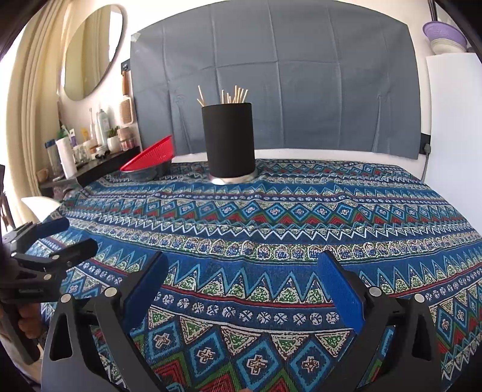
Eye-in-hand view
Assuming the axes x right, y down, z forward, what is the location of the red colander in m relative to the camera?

(-0.204, -0.121, 0.429)

